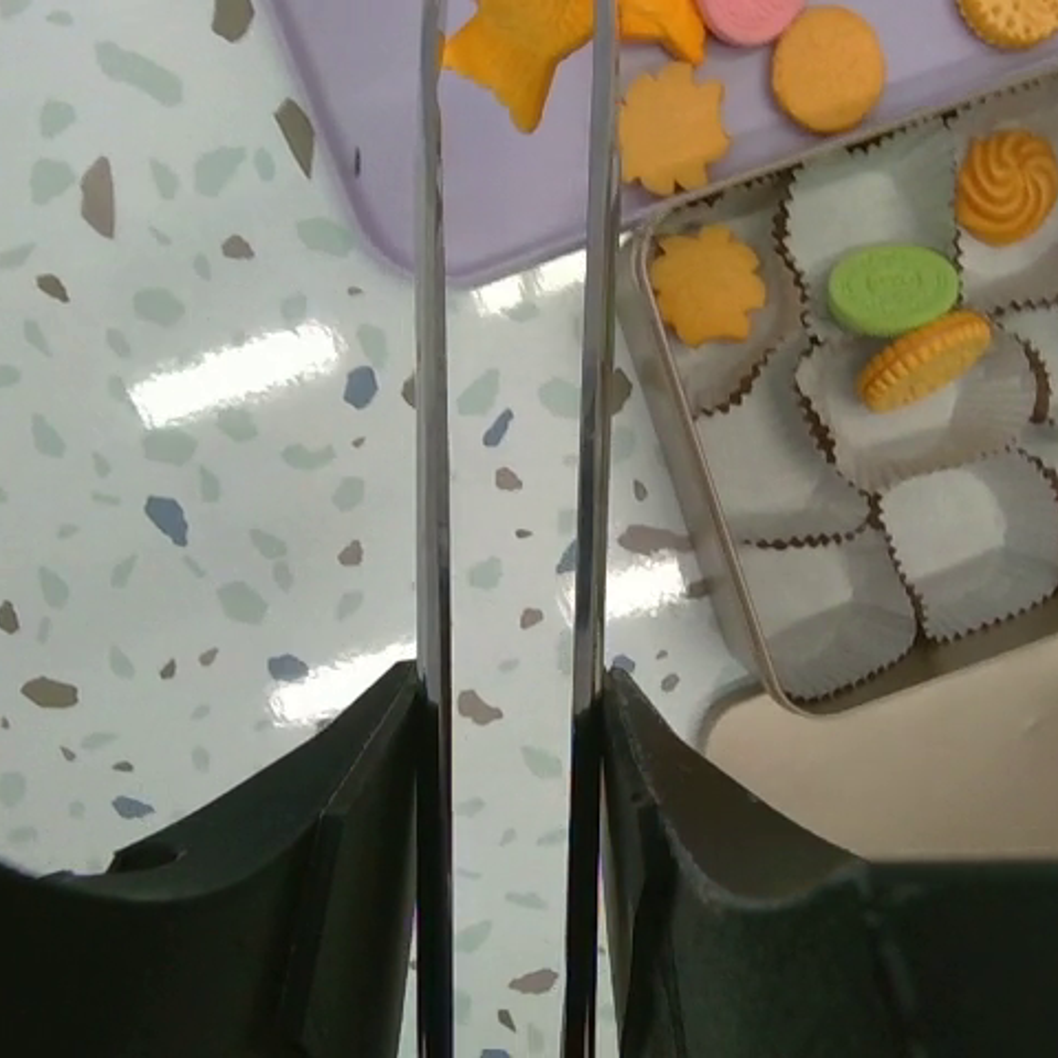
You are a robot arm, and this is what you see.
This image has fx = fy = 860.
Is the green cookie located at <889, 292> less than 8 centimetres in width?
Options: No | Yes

Yes

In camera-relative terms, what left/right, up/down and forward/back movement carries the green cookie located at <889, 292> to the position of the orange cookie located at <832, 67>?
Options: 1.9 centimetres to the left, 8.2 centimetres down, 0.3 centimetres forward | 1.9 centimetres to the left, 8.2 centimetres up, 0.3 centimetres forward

1.9 centimetres to the left, 8.2 centimetres up, 0.3 centimetres forward

